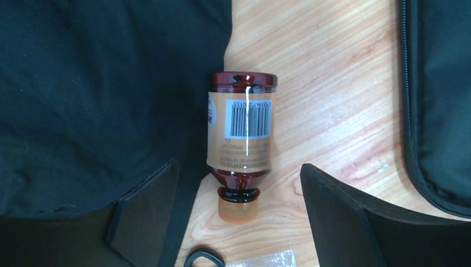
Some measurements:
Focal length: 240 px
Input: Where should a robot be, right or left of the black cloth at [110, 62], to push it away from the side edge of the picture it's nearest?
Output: left
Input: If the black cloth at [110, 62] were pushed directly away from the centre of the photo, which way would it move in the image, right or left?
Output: left
